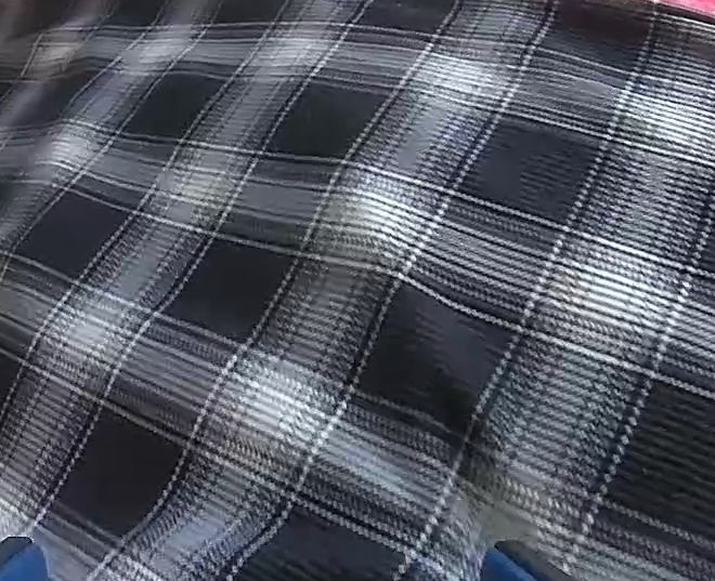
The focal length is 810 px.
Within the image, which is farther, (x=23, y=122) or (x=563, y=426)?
(x=23, y=122)

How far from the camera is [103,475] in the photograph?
0.192 metres

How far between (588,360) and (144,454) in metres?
0.107

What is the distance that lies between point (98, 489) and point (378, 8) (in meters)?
0.174

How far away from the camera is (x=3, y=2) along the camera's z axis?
0.365 meters

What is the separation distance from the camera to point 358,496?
16.7 centimetres

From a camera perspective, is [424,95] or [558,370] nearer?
[558,370]

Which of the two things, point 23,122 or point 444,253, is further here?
point 23,122

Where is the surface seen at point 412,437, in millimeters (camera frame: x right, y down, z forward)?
(12, 31, 171)

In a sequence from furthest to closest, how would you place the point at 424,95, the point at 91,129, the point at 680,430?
the point at 91,129 > the point at 424,95 > the point at 680,430

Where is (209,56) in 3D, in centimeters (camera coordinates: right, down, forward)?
(-5.0, -8.3, 27.6)

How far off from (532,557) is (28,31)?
1.070 feet

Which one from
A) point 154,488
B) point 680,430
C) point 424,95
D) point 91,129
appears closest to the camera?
point 680,430

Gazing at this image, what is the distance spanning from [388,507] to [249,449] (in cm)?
3.7

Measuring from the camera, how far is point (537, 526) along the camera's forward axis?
0.151m

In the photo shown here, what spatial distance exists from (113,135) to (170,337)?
9.3 cm

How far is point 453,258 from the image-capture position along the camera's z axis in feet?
0.633

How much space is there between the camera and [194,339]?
0.204m

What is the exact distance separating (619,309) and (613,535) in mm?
50

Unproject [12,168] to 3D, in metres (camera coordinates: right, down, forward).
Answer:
(-0.124, -0.047, 0.277)

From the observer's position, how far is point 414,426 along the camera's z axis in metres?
0.173

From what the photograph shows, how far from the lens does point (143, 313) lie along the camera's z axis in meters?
0.214

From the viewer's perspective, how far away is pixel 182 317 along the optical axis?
0.209m
